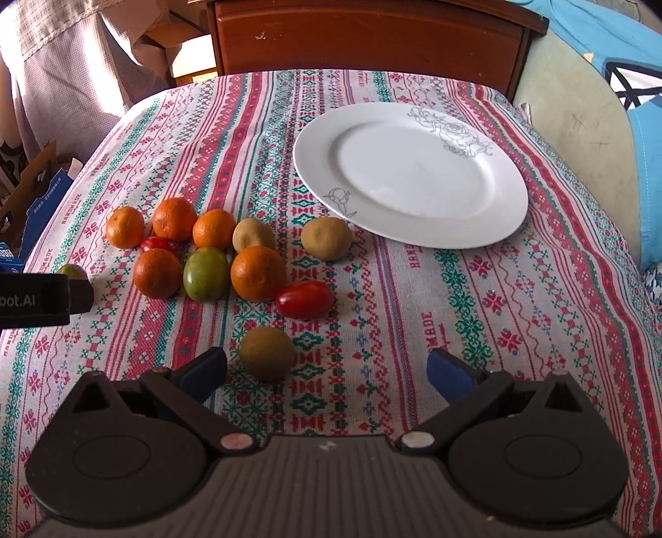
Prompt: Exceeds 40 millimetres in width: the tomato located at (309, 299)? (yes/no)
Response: no

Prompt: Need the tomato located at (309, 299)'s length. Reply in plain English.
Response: Measured end to end, the tomato located at (309, 299) is approximately 31 millimetres.

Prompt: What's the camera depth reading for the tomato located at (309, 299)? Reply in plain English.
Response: From the lens, the tomato located at (309, 299) is about 162 millimetres away.

